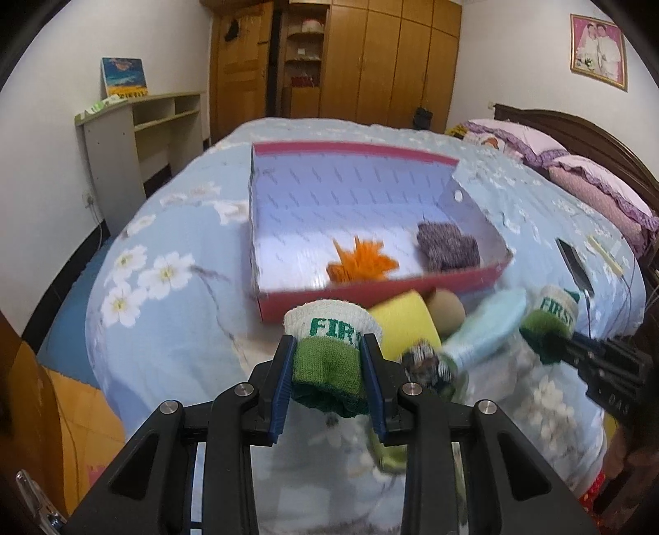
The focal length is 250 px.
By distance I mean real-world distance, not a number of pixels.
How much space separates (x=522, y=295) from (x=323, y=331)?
0.642ft

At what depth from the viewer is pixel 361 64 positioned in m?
2.060

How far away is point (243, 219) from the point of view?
289 millimetres

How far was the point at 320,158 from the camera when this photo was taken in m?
0.271

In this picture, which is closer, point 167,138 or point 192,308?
point 192,308

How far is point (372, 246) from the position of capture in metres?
0.188

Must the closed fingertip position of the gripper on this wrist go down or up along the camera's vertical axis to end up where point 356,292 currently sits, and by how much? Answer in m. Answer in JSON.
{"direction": "up", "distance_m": 0.022}

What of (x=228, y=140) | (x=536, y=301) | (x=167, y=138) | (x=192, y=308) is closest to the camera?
(x=192, y=308)

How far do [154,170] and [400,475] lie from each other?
230.6 cm

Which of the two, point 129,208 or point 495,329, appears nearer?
point 495,329

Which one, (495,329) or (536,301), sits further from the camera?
(536,301)

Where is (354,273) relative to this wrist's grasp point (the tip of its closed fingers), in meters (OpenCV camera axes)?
(0.019, -0.037, 0.062)

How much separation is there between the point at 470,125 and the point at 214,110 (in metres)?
3.050

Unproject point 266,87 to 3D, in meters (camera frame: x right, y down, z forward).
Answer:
(-0.776, -2.302, 2.389)

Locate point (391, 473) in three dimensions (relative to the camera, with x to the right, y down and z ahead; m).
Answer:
(0.042, 0.134, 0.131)

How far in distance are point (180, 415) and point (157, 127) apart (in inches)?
88.14

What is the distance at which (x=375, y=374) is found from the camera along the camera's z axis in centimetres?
8.9

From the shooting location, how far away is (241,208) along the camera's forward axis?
0.302 metres

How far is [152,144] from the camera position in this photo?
55.99 inches

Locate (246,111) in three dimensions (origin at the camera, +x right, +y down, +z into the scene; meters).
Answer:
(-1.051, -2.088, 2.590)

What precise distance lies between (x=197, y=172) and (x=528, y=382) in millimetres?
627

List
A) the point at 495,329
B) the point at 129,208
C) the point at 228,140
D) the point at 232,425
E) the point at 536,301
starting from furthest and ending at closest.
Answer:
the point at 129,208
the point at 228,140
the point at 536,301
the point at 495,329
the point at 232,425

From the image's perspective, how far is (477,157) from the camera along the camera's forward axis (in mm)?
966

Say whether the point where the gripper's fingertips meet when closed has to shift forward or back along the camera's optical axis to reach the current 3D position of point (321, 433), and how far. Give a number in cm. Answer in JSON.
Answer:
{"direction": "forward", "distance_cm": 2.9}

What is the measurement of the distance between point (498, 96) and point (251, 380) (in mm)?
2928

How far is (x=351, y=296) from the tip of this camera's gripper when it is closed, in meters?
0.071

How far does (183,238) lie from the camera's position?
255 mm
